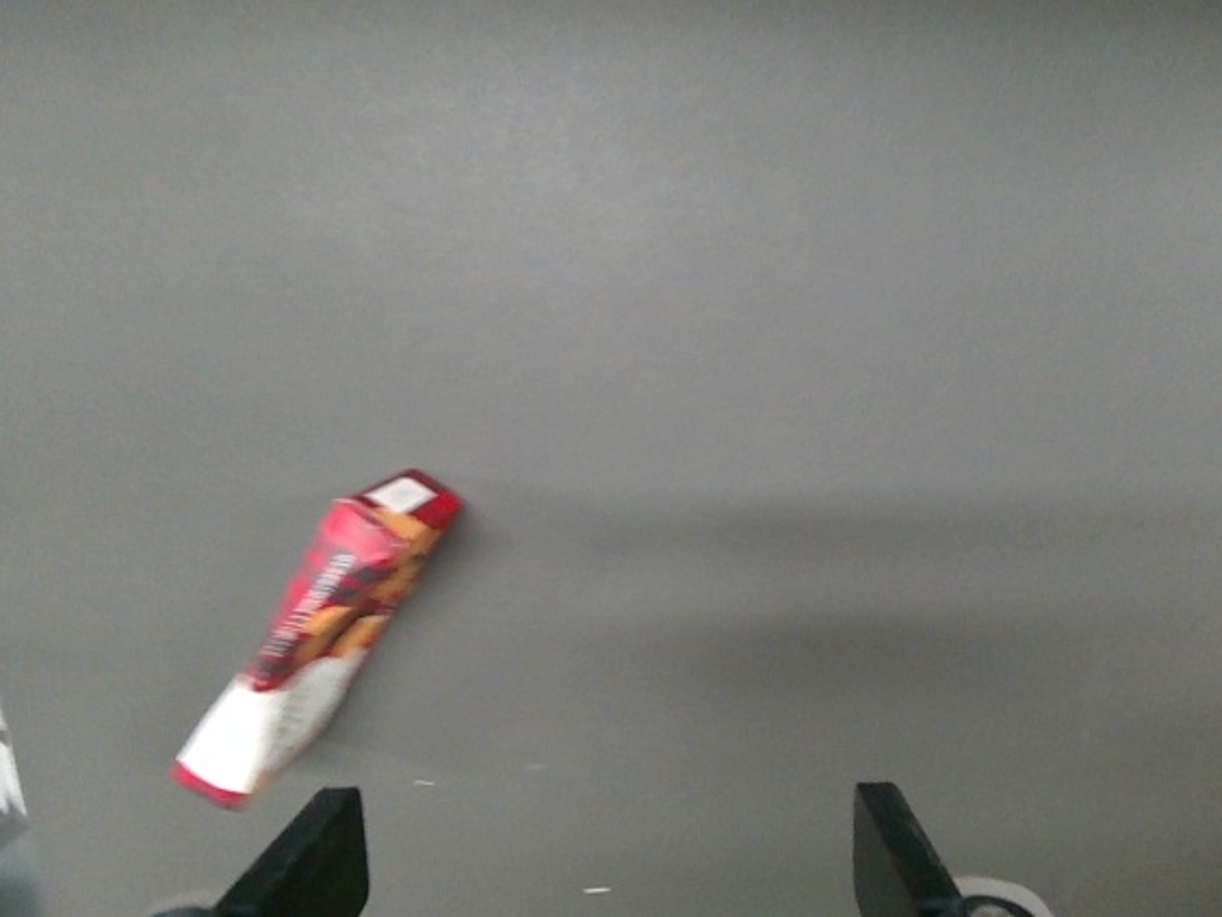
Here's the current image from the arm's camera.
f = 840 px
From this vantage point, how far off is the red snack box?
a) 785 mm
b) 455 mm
b
